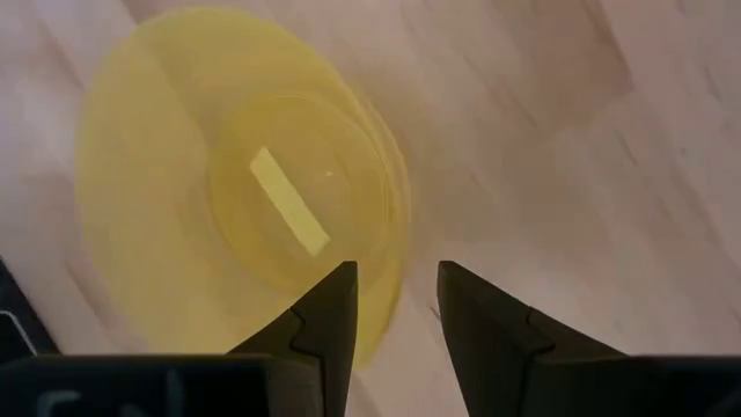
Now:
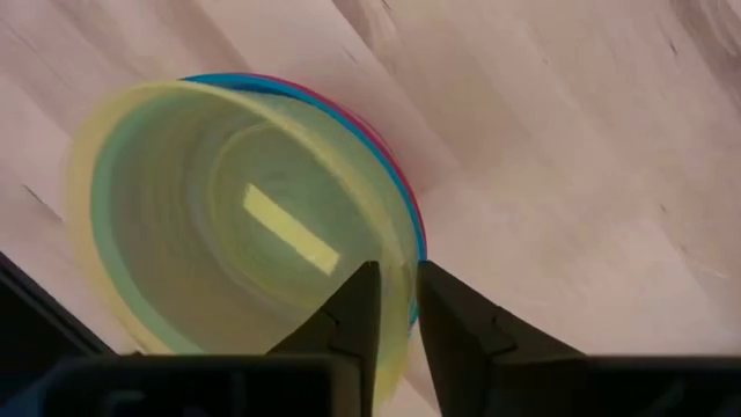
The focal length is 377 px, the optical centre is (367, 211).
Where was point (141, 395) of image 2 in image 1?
on the gripper
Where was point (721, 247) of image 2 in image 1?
out of view
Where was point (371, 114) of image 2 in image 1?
out of view
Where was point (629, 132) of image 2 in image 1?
out of view
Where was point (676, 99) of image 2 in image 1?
out of view
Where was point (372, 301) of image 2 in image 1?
on the gripper
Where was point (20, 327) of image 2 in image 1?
out of view
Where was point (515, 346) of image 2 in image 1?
on the gripper
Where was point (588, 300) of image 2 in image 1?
out of view
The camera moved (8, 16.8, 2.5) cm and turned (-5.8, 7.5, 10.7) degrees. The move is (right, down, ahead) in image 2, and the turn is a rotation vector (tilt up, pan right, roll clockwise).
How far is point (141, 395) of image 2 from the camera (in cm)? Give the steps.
Match in image 1: it moves with the camera, so can't triangulate
Estimated depth ≈ 3.5 cm
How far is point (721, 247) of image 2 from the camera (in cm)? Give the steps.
Match in image 1: out of view, so can't triangulate
Estimated depth ≈ 14.4 cm
